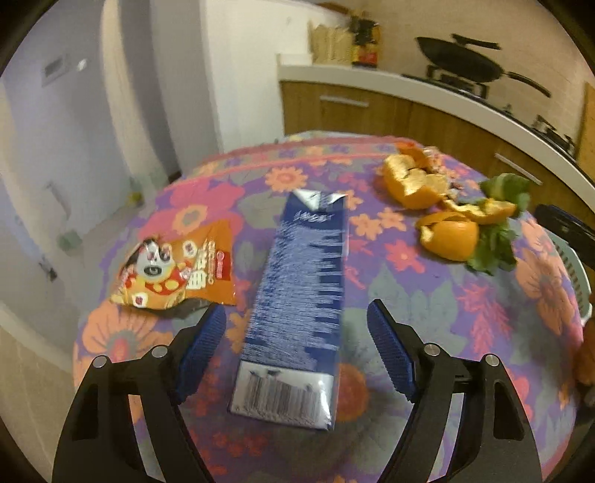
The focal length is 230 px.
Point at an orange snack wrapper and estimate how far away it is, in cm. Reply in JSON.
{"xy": [174, 273], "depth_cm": 15.7}
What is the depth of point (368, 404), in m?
0.105
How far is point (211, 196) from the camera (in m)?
0.243
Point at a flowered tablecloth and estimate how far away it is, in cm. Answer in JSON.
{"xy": [427, 316], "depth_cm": 13.9}
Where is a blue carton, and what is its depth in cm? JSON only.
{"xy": [301, 304], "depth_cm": 9.0}
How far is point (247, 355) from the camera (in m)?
0.076
